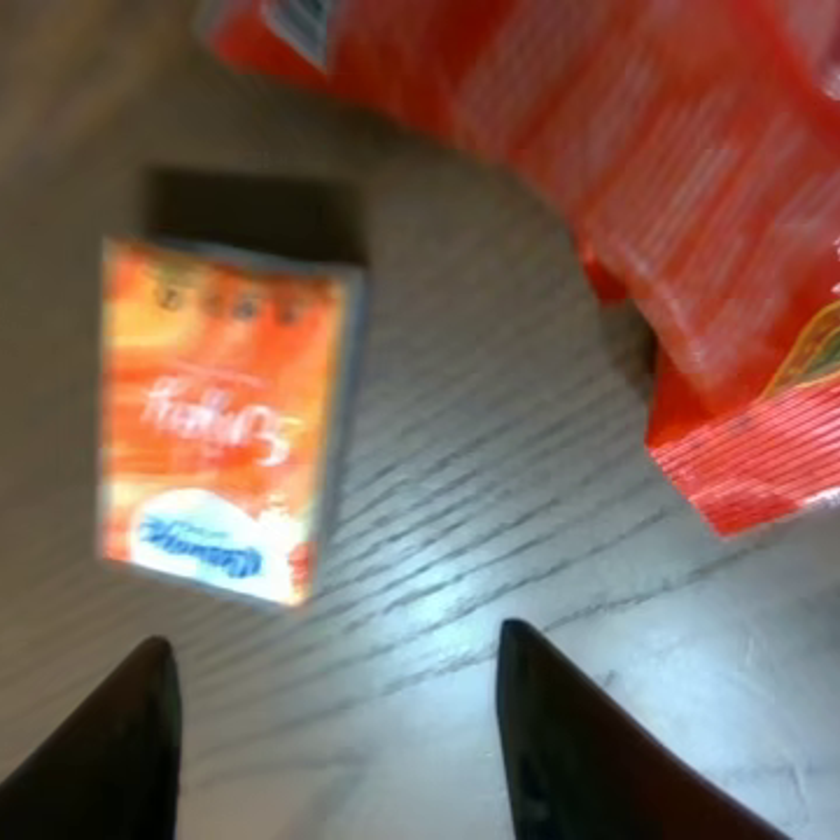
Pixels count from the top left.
Query: Shift needed to aim at the red bar wrapper seen at <796, 155>, excluding any forward motion in cm? Roughly is fine. Count right and up as positive.
Result: (+7, +6)
Query: How far to go forward till I'm level with the orange packet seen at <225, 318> in cm? Roughly is fine.
Result: 7
Query: Would the red bar wrapper seen at <796, 155> remain out ahead of the end effector after it moves 8 cm forward? Reply YES or NO.
Result: NO
Query: Should the hand be moved left or right to match up with the orange packet?
Result: left
Query: Which direction along the image's vertical axis must the gripper shift to point at the orange packet?
Result: up
